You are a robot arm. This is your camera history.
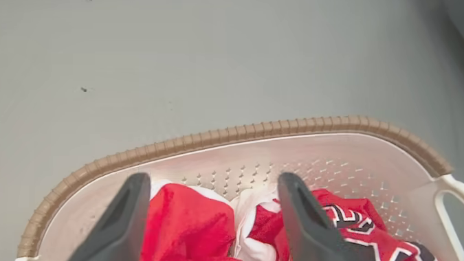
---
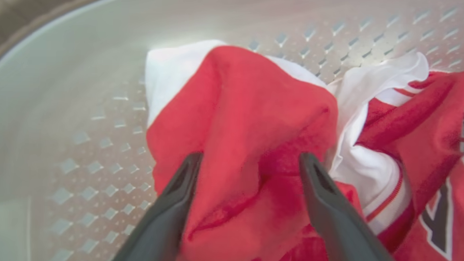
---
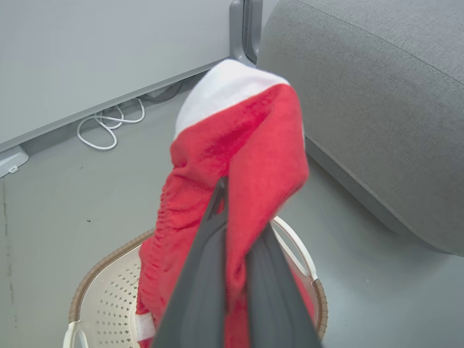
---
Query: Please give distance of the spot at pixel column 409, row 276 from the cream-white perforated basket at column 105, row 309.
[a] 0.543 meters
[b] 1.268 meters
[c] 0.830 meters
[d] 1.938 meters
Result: a
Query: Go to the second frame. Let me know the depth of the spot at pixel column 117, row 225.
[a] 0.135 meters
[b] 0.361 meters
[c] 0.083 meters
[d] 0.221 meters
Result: a
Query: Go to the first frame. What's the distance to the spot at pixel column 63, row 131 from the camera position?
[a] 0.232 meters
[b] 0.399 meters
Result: b
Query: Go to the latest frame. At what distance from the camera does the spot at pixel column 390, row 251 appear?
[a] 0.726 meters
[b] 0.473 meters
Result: b
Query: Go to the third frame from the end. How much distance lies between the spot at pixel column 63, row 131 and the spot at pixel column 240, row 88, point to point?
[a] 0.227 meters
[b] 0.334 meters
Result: a
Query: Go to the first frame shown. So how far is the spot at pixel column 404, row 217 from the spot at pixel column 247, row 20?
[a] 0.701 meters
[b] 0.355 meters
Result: b
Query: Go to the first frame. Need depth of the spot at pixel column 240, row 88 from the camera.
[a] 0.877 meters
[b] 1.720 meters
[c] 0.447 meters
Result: c
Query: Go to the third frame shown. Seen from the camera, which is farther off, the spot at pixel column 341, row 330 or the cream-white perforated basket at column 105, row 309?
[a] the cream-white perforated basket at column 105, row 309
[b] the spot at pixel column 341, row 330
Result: b
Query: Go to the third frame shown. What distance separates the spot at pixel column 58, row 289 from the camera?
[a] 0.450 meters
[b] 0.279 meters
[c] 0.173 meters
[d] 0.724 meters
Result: a
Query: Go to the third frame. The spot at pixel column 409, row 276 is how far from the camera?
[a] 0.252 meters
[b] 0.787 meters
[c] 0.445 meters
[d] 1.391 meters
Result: c
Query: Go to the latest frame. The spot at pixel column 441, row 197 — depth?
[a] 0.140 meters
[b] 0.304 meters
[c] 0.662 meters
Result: b
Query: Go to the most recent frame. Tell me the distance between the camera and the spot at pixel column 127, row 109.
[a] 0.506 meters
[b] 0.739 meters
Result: b
